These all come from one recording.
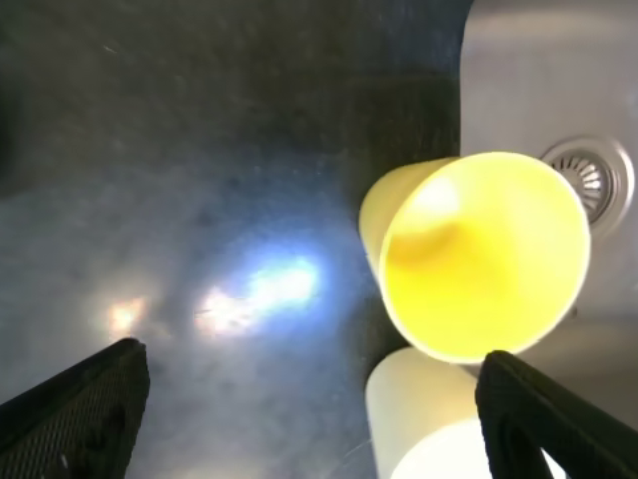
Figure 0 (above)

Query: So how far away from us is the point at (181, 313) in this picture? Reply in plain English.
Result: 22.4 cm, roughly.
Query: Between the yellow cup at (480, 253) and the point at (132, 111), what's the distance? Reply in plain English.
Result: approx 17.5 cm
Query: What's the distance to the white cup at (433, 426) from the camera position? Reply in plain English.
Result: Somewhere near 18.8 cm.
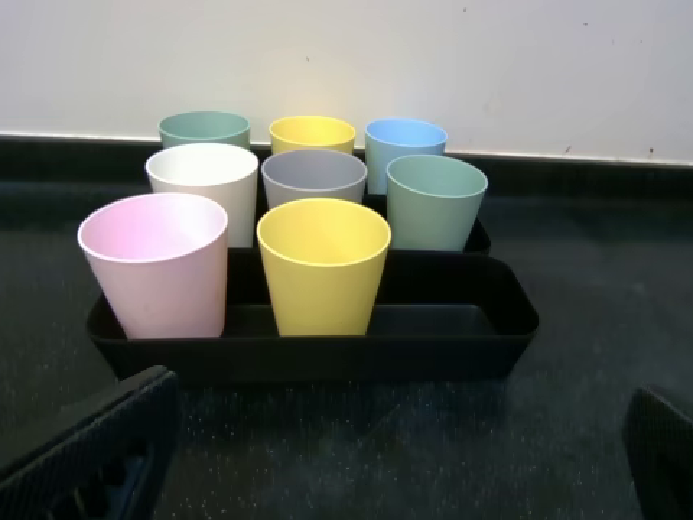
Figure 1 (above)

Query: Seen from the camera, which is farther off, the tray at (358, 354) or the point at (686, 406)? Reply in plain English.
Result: That's the tray at (358, 354).
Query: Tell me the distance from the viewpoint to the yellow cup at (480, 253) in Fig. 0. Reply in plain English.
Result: The depth is 19.9 cm.
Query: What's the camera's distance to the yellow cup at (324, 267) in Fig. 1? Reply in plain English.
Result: Around 24.2 cm.
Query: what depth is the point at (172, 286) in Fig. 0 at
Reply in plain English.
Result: Approximately 22.0 cm.
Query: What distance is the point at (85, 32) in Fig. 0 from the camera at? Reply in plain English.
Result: Maybe 18.7 cm.
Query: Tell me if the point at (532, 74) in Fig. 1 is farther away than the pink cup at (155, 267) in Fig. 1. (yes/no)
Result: Yes.
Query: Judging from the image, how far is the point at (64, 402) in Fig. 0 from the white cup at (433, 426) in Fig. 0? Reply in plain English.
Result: Roughly 16.0 cm.
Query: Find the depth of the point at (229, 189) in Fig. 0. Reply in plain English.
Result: I'd estimate 21.5 cm.
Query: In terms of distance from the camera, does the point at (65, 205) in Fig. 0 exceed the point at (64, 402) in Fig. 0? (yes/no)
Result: Yes.
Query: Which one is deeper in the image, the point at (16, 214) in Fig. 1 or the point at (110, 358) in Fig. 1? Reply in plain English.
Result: The farther one is the point at (16, 214) in Fig. 1.
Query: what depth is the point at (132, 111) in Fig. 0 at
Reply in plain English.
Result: 19.8 cm, roughly.
